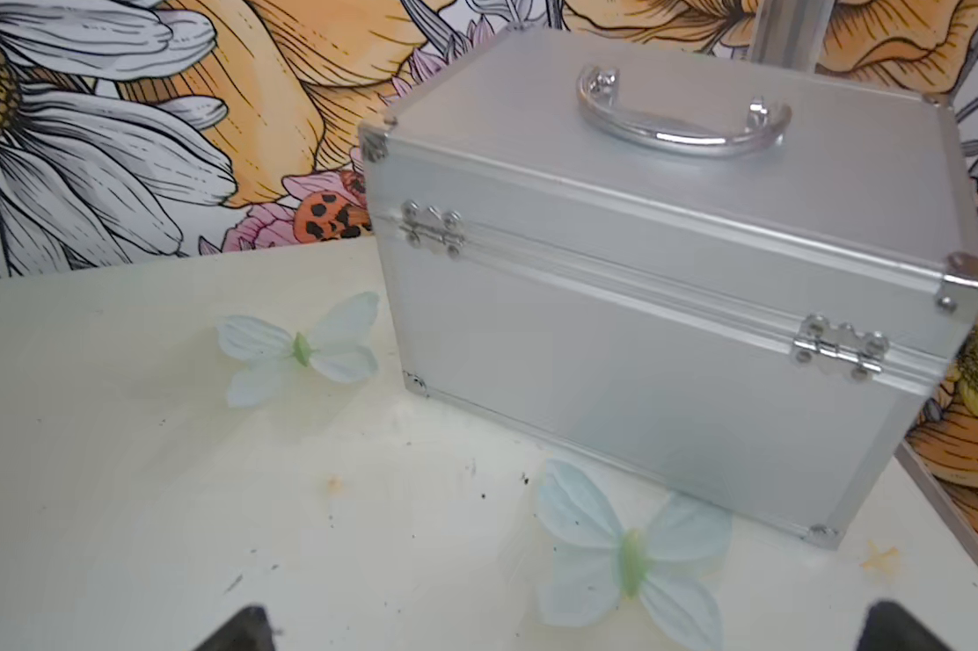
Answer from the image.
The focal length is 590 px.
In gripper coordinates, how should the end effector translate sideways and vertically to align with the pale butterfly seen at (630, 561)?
Right by 3.0 centimetres, then down by 15.6 centimetres.
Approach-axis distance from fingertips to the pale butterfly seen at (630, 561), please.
14.6 centimetres.
